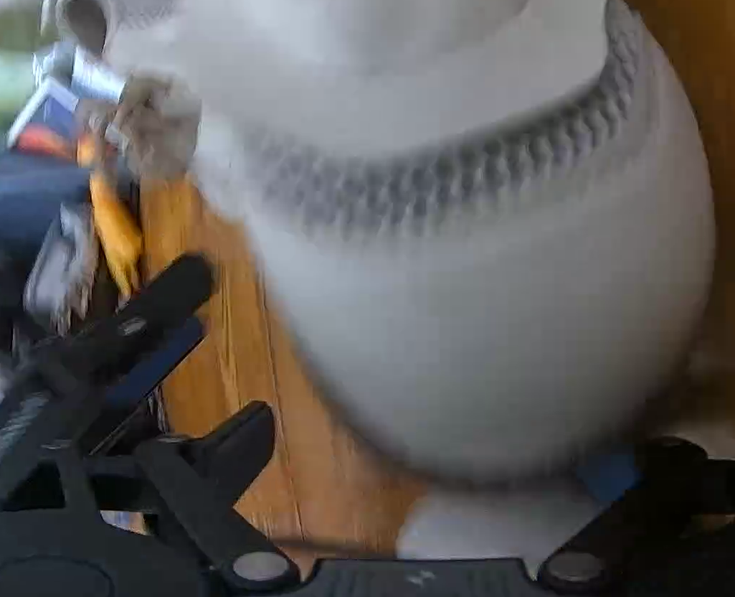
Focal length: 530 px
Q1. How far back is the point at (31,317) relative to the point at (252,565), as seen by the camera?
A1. 642 millimeters.

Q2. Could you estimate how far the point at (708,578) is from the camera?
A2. 46 millimeters.

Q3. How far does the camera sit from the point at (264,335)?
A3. 375 millimeters.

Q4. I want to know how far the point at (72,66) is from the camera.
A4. 683 millimeters.

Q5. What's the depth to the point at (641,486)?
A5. 71 millimeters.

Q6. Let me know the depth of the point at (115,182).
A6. 731 millimeters.

